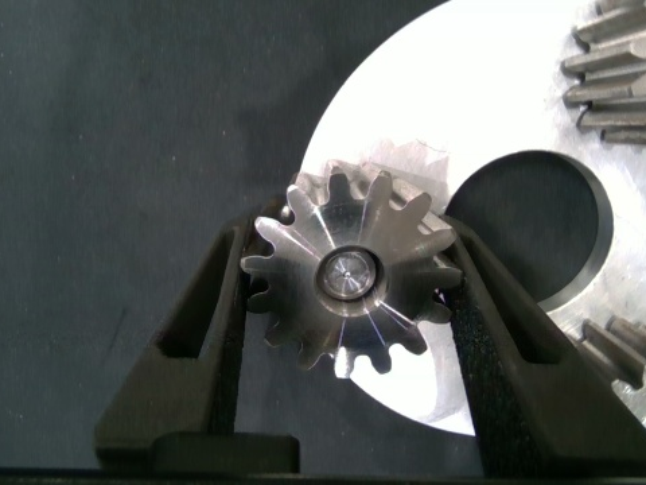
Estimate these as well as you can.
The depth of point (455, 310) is 106 millimeters.
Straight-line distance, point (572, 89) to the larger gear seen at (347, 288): 77 millimeters.
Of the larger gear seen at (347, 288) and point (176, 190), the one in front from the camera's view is the larger gear seen at (347, 288).
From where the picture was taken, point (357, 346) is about 102 millimeters away.
